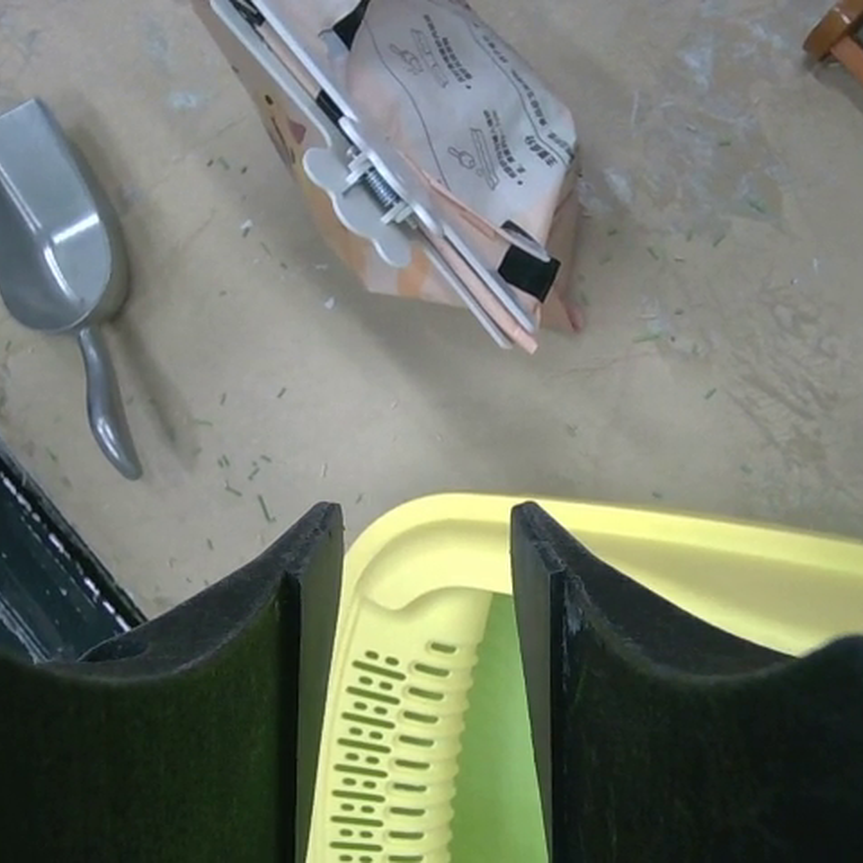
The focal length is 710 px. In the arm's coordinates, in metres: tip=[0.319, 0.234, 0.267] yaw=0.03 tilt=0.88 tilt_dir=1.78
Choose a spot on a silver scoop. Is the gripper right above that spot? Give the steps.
Silver scoop: at (56, 252)
Going straight down, the gripper lands at: (522, 454)
Offset right in the image ≈ -0.292 m
Offset up in the image ≈ 0.126 m
Image right, in the arm's axes = (cos(yaw), sin(yaw)) = (cos(0.03), sin(0.03)) = (1.000, 0.030)
Image up, in the arm's axes = (-sin(yaw), cos(yaw)) = (-0.030, 1.000)
Move = offset right × image right + offset up × image up = -0.292 × (1.000, 0.030) + 0.126 × (-0.030, 1.000) = (-0.296, 0.117) m
Goal = tip + move = (0.319, 0.234) + (-0.296, 0.117) = (0.023, 0.351) m
Length of the move = √((-0.296)² + 0.117²) = 0.318 m
Lined up (within 0.02 m)? 0.318 ≥ 0.02, so no
